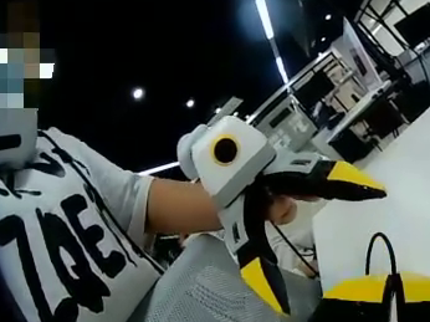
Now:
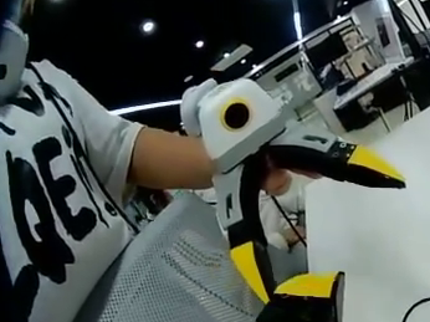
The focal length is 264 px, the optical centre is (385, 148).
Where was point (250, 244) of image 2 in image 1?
[257, 259]
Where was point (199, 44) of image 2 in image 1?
[190, 103]
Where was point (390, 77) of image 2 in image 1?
[373, 103]
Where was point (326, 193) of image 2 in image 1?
[333, 220]
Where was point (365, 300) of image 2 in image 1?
hidden
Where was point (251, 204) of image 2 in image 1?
[256, 229]
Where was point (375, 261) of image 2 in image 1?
[381, 267]
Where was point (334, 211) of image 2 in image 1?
[342, 234]
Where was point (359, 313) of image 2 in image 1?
hidden
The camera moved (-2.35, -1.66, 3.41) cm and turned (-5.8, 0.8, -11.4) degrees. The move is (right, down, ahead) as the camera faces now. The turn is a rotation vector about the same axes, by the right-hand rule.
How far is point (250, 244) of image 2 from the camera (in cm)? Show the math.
In image 1: (257, 259)
Lens distortion: too large to triangulate
Estimated depth ≈ 15.7 cm
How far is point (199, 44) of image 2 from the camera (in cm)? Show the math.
In image 1: (190, 103)
Lens distortion: too large to triangulate
Estimated depth ≈ 301.0 cm
